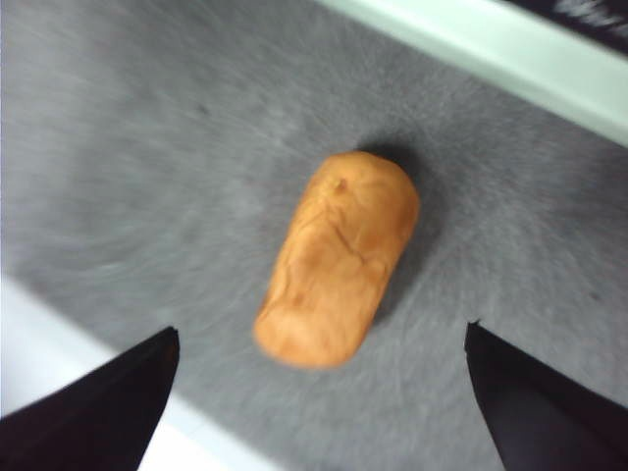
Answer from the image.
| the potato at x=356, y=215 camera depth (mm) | 165 |
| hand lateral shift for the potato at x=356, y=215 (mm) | right by 12 |
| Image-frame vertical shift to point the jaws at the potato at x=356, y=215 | up |
